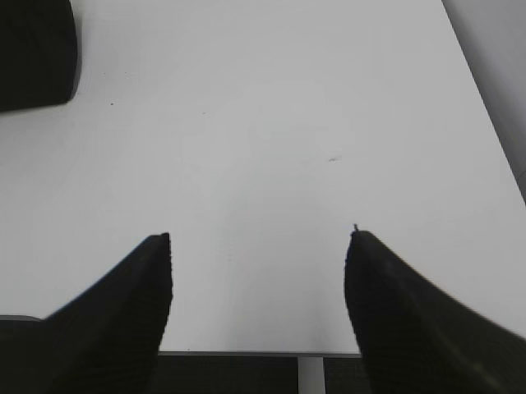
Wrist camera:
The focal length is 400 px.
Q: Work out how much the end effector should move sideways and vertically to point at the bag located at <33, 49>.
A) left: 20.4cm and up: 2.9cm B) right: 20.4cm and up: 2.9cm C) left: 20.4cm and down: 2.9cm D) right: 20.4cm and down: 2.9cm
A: A
